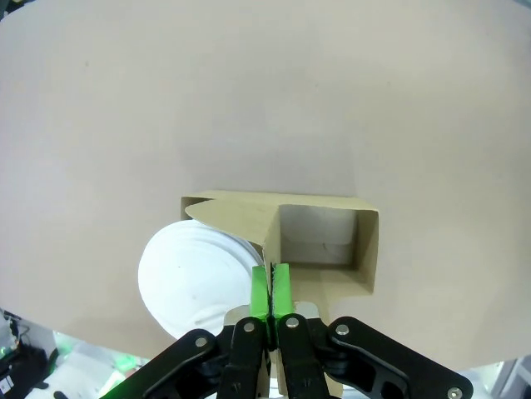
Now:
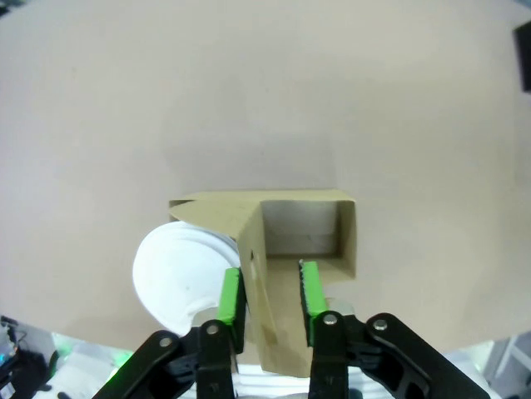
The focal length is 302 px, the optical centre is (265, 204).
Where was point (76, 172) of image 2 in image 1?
[86, 168]
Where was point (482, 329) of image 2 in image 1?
[495, 349]
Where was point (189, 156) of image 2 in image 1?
[203, 157]
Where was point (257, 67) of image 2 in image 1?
[278, 69]
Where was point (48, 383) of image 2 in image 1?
[46, 381]
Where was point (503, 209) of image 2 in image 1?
[523, 226]
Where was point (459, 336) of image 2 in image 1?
[472, 356]
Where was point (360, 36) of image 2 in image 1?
[385, 41]
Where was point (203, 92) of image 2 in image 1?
[221, 92]
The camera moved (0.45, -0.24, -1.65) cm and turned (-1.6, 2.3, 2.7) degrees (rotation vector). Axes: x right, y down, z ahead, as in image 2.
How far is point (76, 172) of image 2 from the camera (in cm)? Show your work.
In image 1: (86, 168)
Lens distortion: too large to triangulate
Estimated depth ≈ 37.7 cm
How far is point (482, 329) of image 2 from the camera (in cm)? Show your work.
In image 1: (495, 349)
Lens distortion: too large to triangulate
Estimated depth ≈ 38.3 cm
